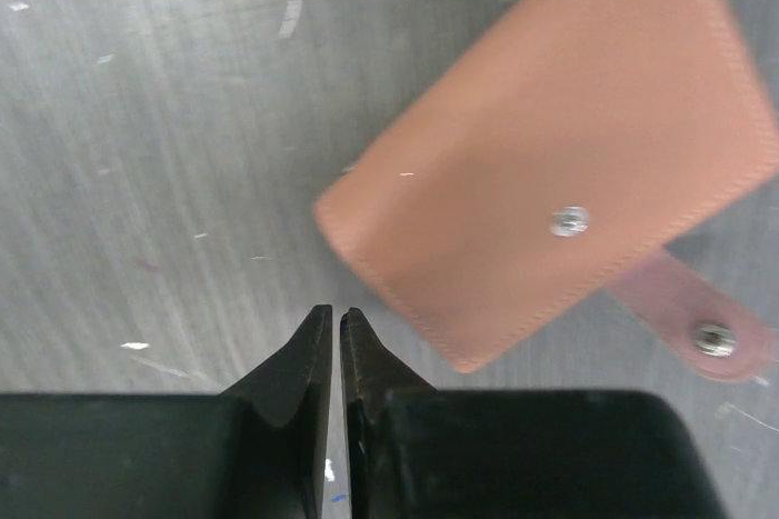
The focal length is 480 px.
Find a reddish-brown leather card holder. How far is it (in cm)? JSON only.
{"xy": [592, 132], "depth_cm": 11.9}
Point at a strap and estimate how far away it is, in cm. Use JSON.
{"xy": [673, 301], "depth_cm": 14.0}
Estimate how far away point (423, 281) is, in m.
0.137
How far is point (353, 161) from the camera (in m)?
0.145
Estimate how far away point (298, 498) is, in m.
0.066
